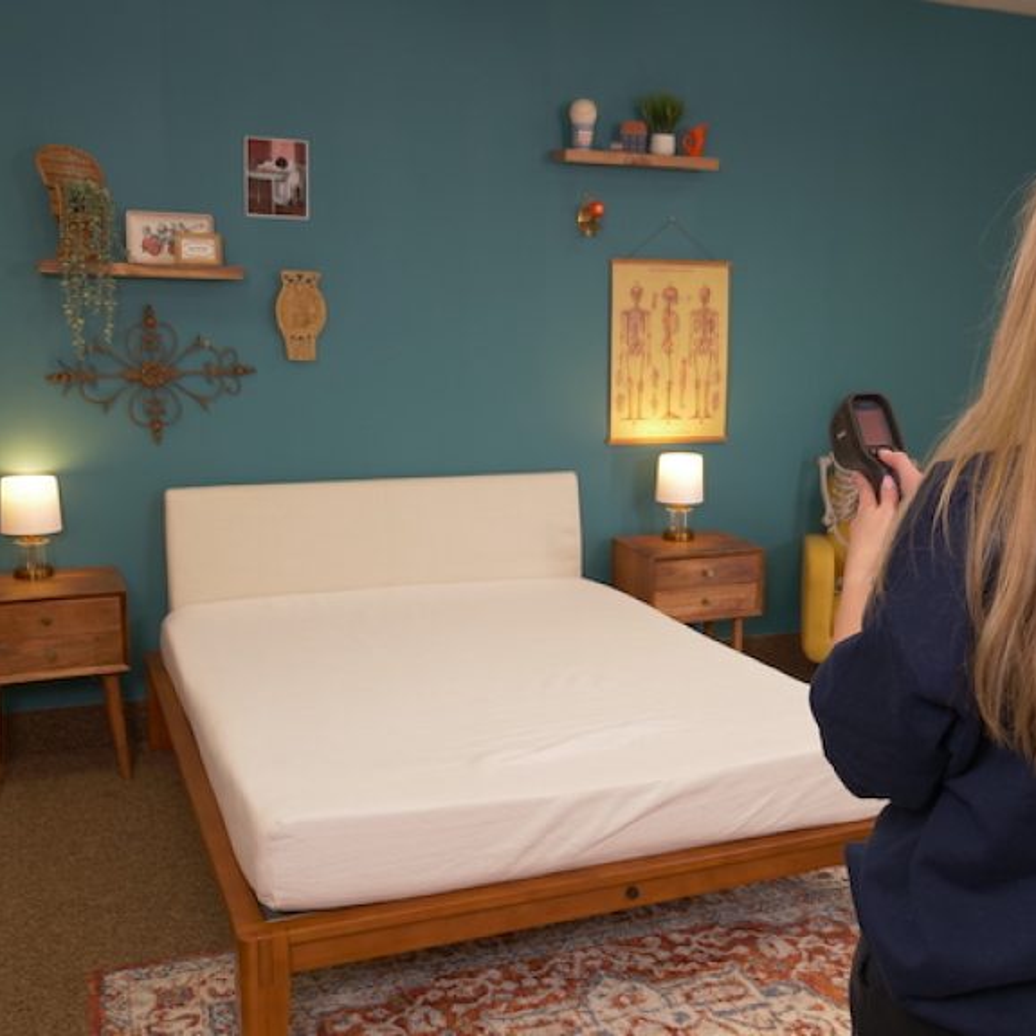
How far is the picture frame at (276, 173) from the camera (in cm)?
403.9
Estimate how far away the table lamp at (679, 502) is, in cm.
450.0
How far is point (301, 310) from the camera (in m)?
4.11
